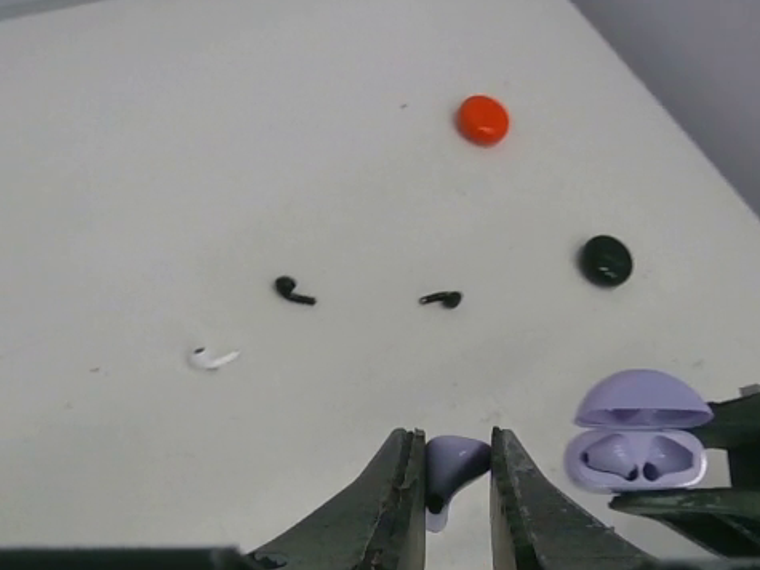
(1) Ignore everything else; how wide is the lid @ (x=626, y=401)? Use inches. Just the number.
Solution: 0.8
(2) how long the lid @ (x=626, y=401) in real life
Use inches. Just the number.
Solution: 1.6
(3) Which is farther from the spot the photo was taken from, the lilac earbud @ (x=455, y=458) or the lilac charging case @ (x=634, y=449)?
Solution: lilac charging case
